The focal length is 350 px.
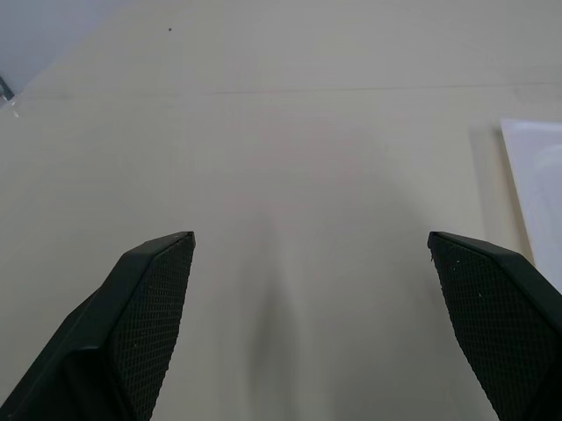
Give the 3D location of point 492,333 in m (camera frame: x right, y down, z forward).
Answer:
(0.045, 0.025, 0.071)

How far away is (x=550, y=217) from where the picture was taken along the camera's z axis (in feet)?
0.568

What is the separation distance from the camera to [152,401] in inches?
2.72

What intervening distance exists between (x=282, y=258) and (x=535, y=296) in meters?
0.118

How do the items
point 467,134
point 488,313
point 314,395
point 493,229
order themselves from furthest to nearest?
point 467,134
point 493,229
point 314,395
point 488,313

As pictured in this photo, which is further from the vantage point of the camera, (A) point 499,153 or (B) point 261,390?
(A) point 499,153

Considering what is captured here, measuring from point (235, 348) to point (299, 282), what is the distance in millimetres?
40

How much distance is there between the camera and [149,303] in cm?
6.8

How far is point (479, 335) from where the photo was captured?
7.6 cm

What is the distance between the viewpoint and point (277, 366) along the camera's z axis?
5.36 inches

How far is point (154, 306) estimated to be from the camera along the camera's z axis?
7.1 cm

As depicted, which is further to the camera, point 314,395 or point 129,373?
point 314,395

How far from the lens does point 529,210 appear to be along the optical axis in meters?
0.178

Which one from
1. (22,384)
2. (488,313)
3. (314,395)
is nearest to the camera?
(22,384)

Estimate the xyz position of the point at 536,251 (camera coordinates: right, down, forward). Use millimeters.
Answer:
(122, 18, 161)

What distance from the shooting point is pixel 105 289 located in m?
0.064

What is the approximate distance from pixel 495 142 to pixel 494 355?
19.0 cm

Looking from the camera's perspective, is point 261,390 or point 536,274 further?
point 261,390

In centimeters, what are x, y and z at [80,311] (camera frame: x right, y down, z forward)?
(-3.7, 1.8, 6.3)

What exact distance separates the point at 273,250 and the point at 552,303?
124mm

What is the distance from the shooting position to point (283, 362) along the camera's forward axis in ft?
0.449

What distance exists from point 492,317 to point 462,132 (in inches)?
7.48
